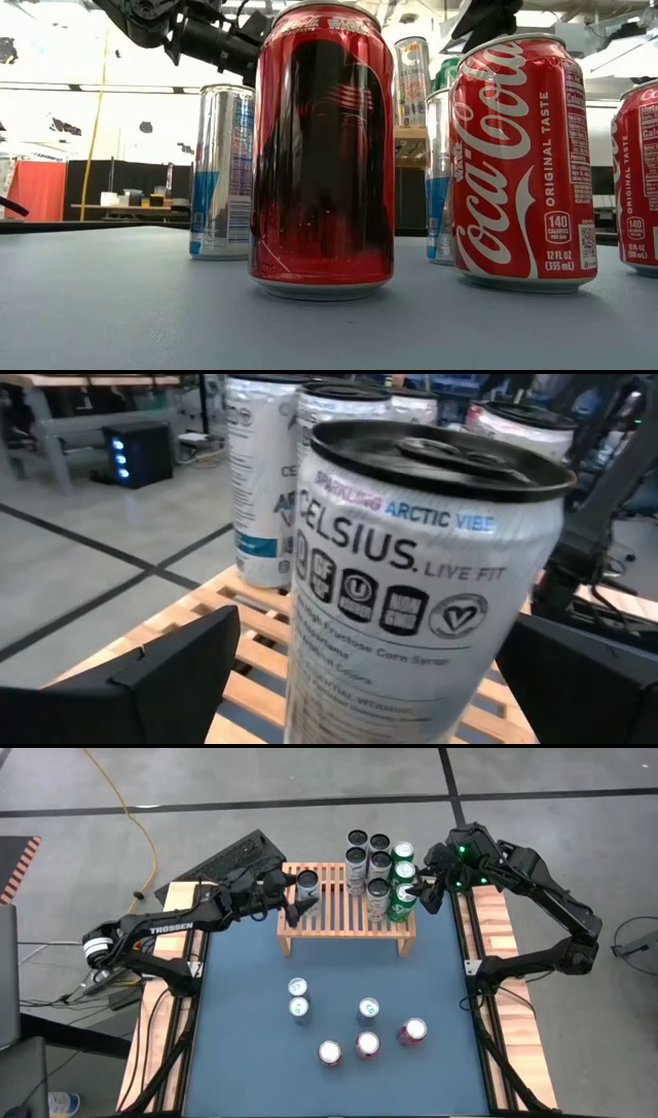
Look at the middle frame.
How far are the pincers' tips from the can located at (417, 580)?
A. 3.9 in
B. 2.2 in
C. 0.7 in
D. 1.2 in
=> B. 2.2 in
